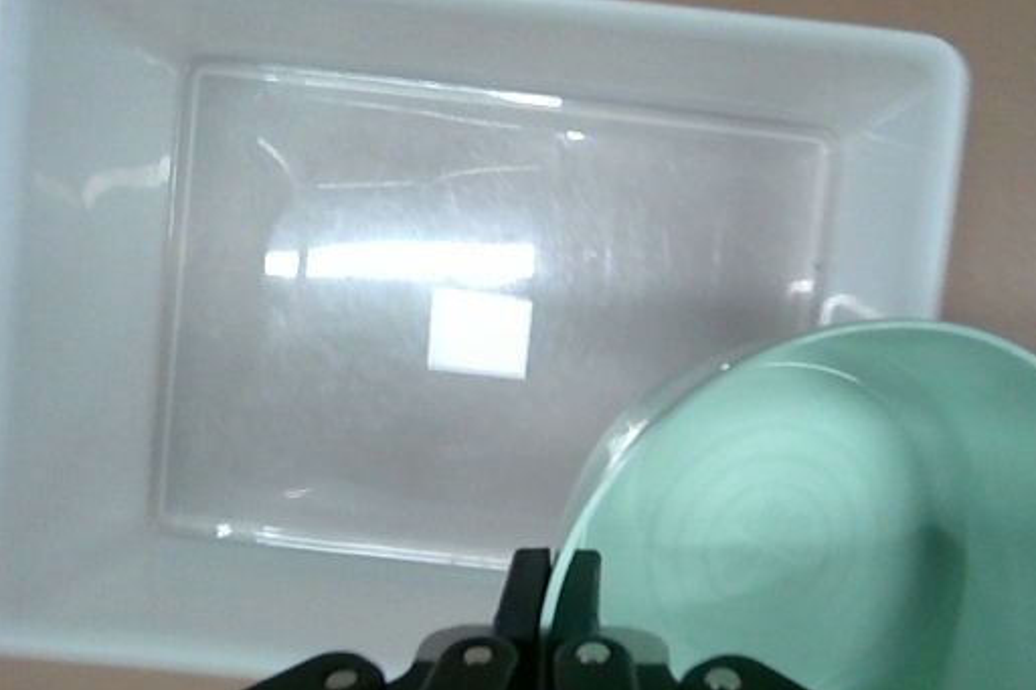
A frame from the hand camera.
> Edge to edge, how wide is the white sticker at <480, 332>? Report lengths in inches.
About 2 inches, judging by the image.
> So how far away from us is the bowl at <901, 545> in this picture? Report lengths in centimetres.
Roughly 20 centimetres from the viewpoint.
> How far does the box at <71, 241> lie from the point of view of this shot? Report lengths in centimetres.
The depth is 29 centimetres.
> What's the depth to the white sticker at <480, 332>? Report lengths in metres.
Somewhere near 0.36 metres.
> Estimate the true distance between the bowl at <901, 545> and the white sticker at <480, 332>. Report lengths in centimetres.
Roughly 21 centimetres.
